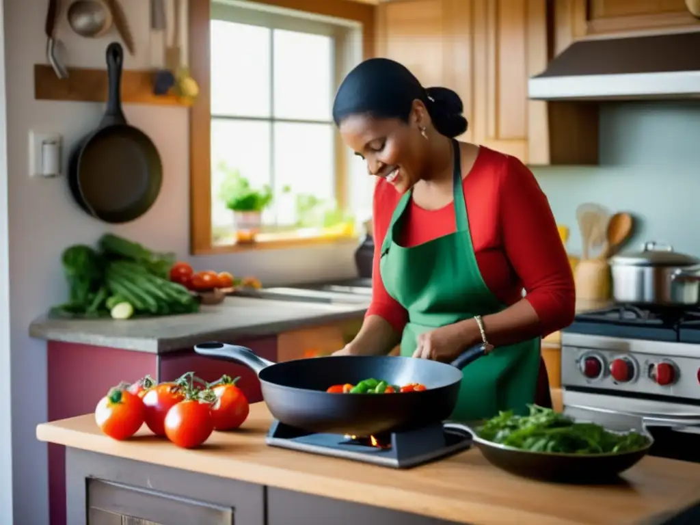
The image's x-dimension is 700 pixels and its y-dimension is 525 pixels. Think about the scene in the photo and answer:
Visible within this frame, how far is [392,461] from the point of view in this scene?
1.70 m

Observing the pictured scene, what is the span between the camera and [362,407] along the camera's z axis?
5.54 ft

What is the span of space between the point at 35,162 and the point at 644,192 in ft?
7.62

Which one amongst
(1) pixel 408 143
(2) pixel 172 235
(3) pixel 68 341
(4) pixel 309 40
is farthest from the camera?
(4) pixel 309 40

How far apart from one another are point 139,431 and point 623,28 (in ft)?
8.23

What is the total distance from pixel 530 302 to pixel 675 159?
223 cm

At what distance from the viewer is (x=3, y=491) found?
129 inches

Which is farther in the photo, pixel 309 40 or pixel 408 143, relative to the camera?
pixel 309 40

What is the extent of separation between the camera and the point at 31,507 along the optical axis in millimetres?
3303

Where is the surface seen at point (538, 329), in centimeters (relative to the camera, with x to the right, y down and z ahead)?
(38, 14, 218)

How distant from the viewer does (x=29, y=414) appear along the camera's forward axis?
329 cm

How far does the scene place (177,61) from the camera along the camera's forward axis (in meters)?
3.79

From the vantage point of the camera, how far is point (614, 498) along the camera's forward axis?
1.55m

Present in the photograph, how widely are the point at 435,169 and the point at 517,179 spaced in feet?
0.62

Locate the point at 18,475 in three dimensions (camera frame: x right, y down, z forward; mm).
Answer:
(-1006, 646, 3250)

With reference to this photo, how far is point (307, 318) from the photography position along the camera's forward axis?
135 inches

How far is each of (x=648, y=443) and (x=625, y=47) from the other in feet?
7.79

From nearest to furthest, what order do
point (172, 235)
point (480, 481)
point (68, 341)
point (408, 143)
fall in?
1. point (480, 481)
2. point (408, 143)
3. point (68, 341)
4. point (172, 235)

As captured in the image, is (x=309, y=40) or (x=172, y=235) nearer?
(x=172, y=235)

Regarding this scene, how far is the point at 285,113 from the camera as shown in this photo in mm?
4512

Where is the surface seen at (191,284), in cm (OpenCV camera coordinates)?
(-55, 7, 369)

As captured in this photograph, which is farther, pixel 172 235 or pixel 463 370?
pixel 172 235

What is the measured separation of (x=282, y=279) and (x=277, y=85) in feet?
2.68
